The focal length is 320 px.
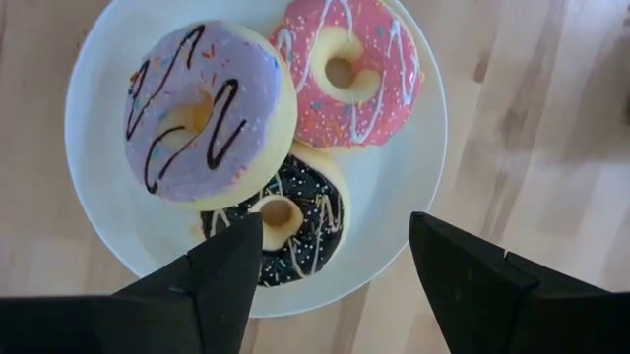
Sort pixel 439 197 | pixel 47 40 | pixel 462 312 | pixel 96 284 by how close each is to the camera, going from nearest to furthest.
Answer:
1. pixel 462 312
2. pixel 47 40
3. pixel 96 284
4. pixel 439 197

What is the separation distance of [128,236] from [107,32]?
96mm

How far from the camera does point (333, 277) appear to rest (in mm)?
197

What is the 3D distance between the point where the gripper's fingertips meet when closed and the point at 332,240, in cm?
6.5

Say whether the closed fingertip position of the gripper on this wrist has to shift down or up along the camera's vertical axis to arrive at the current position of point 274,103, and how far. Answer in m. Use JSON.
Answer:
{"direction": "up", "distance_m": 0.045}

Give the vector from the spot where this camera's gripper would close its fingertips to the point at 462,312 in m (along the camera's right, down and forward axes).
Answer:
(0.026, 0.015, -0.032)

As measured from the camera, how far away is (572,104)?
0.232 m

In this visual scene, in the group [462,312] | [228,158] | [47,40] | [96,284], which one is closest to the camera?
[462,312]

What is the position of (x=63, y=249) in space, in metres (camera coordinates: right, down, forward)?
(-0.136, 0.040, 0.172)

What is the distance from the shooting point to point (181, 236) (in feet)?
0.572

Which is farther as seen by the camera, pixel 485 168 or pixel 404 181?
pixel 485 168

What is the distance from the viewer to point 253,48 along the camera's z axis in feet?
0.397

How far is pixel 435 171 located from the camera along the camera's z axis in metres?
0.192

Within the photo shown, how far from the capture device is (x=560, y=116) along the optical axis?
0.761 feet

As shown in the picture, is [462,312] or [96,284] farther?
[96,284]

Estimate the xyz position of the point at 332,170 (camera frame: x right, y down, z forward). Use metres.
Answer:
(0.010, -0.002, 0.165)

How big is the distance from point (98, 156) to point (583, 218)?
0.343 metres

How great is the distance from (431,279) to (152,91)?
0.421ft

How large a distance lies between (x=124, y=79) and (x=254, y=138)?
0.081 m

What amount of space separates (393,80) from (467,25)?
85mm

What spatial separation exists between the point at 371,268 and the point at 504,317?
13.9 centimetres

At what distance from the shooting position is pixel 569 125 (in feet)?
0.773

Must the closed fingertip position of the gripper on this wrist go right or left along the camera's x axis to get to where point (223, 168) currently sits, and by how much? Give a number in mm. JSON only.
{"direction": "left", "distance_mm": 43}

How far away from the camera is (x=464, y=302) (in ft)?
0.250

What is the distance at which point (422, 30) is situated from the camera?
0.194 metres

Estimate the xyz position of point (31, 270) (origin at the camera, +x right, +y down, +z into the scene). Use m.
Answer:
(-0.152, 0.052, 0.171)

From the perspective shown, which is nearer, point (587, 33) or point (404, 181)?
point (404, 181)
